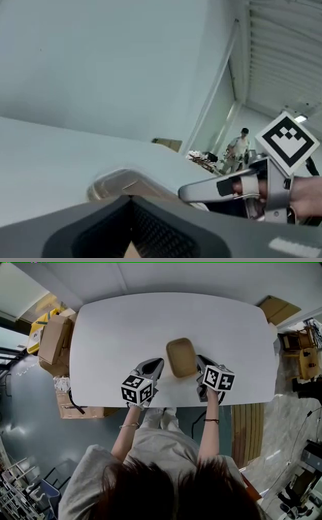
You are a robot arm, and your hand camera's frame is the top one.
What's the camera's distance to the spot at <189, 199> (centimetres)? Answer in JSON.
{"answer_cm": 22.0}
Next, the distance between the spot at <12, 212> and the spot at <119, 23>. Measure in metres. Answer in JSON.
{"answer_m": 0.677}
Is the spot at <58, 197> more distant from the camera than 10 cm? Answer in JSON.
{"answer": true}
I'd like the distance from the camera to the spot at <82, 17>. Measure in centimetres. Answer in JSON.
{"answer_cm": 40.7}
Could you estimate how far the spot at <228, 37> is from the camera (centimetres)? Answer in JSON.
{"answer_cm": 178.2}
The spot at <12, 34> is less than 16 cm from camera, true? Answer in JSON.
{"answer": false}
